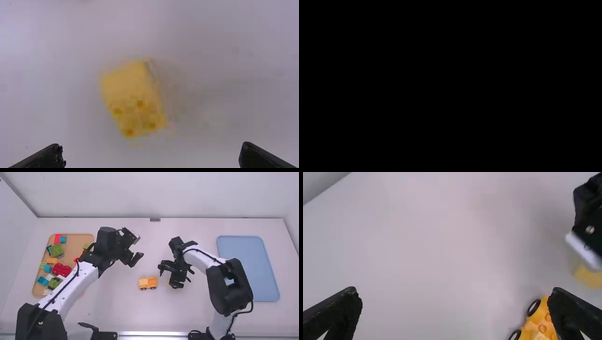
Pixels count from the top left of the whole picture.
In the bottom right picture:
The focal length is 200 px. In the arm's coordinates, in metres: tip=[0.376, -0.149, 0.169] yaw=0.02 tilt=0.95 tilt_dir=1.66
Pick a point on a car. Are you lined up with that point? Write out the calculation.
Car: pixel (537, 325)
Going straight down, the gripper lands at: (466, 319)
Error right in the picture ≈ 0.089 m
Error up in the picture ≈ -0.009 m
Picture right, in the arm's axes = (cos(yaw), sin(yaw)) = (cos(0.02), sin(0.02)) = (1.000, 0.020)
Picture up, in the arm's axes = (-sin(yaw), cos(yaw)) = (-0.020, 1.000)
Move = error right × picture right + error up × picture up = 0.089 × (1.000, 0.020) + (-0.009) × (-0.020, 1.000) = (0.089, -0.007) m
Target = tip + move = (0.376, -0.149) + (0.089, -0.007) = (0.465, -0.156) m
Distance to move = √(0.089² + (-0.007)²) = 0.089 m
Lined up (within 0.02 m)? 0.089 ≥ 0.02, so no
